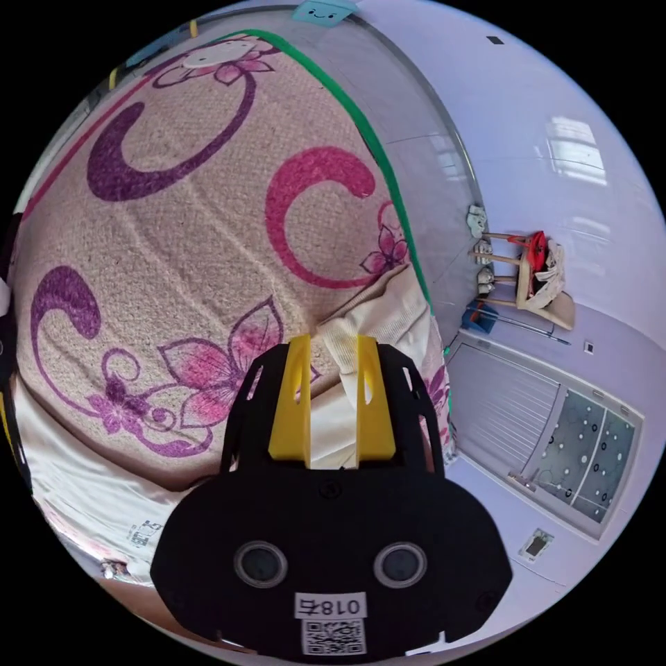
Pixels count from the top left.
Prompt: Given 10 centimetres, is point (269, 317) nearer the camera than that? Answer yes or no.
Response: no

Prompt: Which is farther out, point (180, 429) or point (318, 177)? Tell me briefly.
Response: From the camera's viewpoint, the farther of point (180, 429) and point (318, 177) is point (180, 429).

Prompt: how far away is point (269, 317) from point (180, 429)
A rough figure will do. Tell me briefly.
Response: The real-world distance between point (180, 429) and point (269, 317) is approximately 15 centimetres.

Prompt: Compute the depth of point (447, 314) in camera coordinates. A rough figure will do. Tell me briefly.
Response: Along the camera's viewing axis, point (447, 314) is 137 centimetres out.

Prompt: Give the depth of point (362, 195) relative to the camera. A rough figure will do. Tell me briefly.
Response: Measured from the camera, point (362, 195) is 14 centimetres away.

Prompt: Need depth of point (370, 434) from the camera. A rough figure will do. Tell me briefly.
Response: Along the camera's viewing axis, point (370, 434) is 7 centimetres out.

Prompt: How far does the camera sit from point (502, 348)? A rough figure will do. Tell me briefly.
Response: Relative to the camera, point (502, 348) sits at a depth of 121 centimetres.

